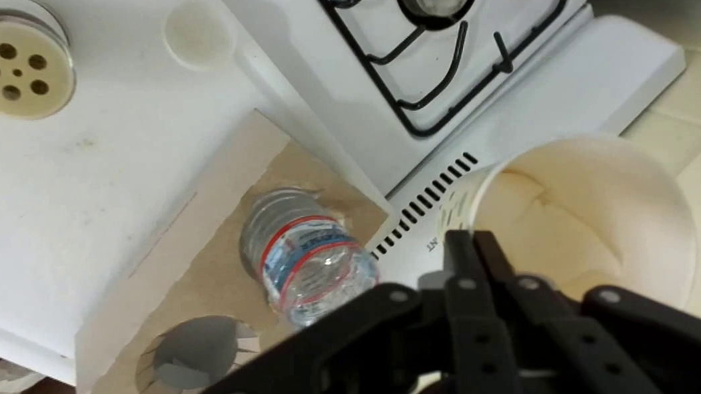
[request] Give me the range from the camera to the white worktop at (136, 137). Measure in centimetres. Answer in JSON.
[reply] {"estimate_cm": 34.4}
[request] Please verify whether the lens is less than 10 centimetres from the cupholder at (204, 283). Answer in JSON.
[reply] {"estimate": false}
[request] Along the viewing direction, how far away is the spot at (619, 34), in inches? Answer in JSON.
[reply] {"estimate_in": 19.9}
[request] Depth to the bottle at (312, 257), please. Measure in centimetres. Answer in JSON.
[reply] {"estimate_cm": 27.5}
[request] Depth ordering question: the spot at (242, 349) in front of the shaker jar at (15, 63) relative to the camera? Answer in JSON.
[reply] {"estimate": false}
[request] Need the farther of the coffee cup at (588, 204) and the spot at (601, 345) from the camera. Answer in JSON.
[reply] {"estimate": "coffee cup at (588, 204)"}
